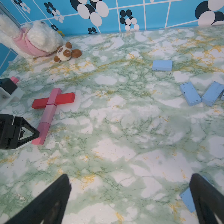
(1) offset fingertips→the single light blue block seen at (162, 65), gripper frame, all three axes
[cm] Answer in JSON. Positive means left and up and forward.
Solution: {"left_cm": -10.7, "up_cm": 2.8, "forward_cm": 34.2}
